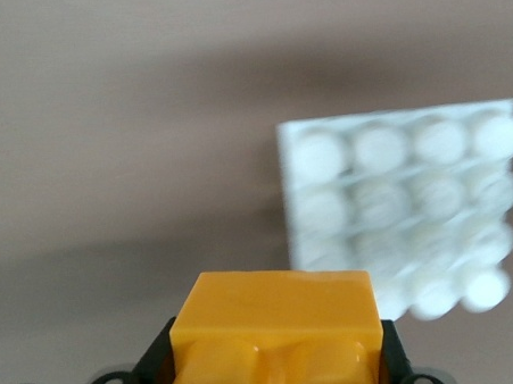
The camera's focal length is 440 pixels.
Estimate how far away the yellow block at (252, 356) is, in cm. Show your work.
Actual span ≈ 5.9 cm
Opposite edges: (174, 356), (378, 356)
Span in the image = 378 − 174 = 204 px
Distance = focal length × actual span / span in the image = 440 × 5.9 / 204 = 12.7 cm
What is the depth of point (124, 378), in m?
0.113
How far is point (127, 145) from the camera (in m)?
0.228
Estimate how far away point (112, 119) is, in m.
0.223
